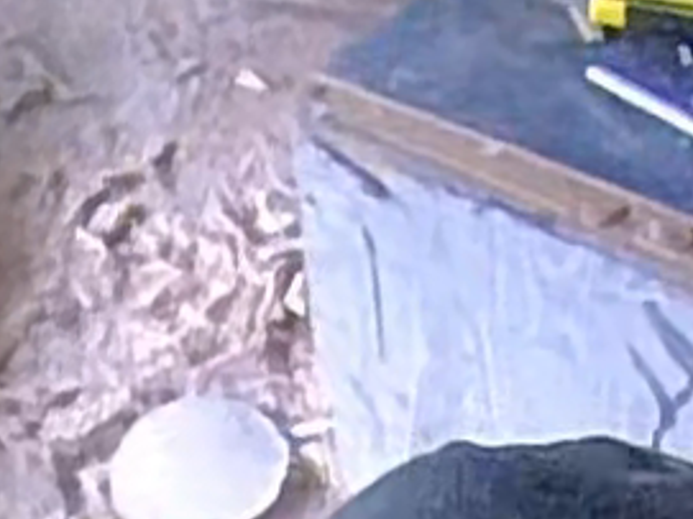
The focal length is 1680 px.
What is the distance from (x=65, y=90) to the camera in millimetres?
1186

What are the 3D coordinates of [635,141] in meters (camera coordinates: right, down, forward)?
(0.117, -0.049, 0.701)

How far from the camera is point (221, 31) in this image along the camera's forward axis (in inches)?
47.85

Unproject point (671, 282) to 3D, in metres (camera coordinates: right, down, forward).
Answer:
(0.123, 0.008, 0.659)

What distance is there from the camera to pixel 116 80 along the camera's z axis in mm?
1191

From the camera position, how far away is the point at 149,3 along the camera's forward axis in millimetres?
1231

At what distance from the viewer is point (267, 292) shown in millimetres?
1012

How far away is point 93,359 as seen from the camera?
3.220 feet

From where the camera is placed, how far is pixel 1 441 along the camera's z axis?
0.94 meters

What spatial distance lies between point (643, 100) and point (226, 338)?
0.35 meters

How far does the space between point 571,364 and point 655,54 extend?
0.458 ft

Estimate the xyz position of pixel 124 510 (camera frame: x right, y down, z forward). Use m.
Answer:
(-0.119, 0.134, 0.905)

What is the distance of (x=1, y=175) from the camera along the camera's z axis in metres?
1.12

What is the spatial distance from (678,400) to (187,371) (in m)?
0.36

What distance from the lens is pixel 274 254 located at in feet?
3.39

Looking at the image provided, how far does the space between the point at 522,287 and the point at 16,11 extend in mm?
648

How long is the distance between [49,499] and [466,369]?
0.877ft

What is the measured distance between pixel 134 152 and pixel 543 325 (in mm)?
487
